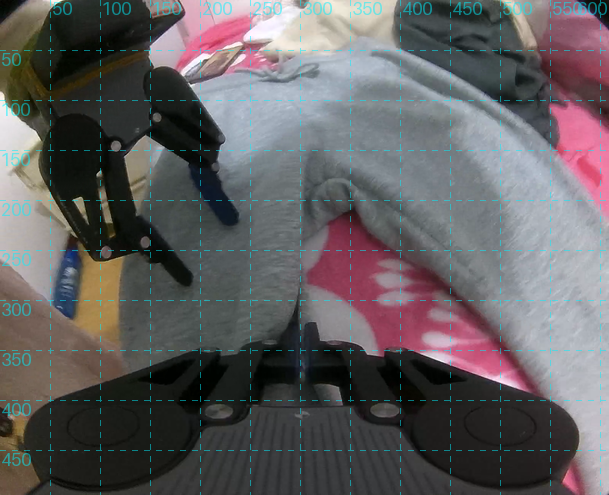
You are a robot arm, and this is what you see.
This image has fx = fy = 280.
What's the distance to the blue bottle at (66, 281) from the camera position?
roughly 96.6 cm

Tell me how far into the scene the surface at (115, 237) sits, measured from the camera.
roughly 14.6 cm

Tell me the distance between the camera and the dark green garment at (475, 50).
roughly 22.7 cm

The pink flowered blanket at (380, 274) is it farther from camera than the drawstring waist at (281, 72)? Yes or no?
no

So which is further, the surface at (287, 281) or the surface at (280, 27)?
the surface at (280, 27)

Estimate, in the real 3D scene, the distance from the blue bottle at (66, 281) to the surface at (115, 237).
roughly 130.3 cm

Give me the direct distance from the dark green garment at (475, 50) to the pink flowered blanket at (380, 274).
roughly 31.4 cm

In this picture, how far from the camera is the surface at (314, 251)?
roughly 19.4 cm

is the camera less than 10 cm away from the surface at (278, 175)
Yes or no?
no

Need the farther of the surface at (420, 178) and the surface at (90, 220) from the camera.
the surface at (420, 178)

